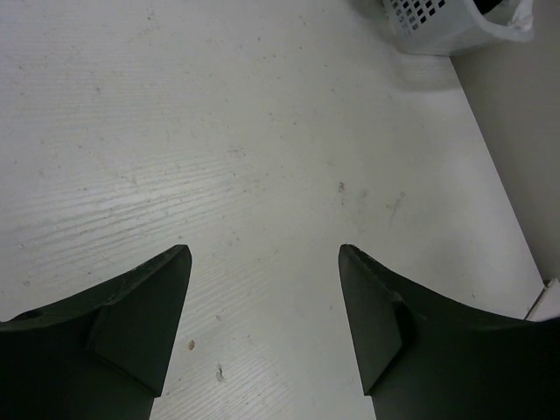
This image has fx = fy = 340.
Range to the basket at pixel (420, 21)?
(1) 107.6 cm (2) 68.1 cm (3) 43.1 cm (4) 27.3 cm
3
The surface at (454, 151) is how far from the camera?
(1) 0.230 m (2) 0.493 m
2
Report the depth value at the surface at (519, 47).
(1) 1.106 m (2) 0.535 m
2
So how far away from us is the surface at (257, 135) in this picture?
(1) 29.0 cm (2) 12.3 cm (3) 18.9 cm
1
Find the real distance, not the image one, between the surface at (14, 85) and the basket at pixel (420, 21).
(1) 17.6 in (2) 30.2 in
1
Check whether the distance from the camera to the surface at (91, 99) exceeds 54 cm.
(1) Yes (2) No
2
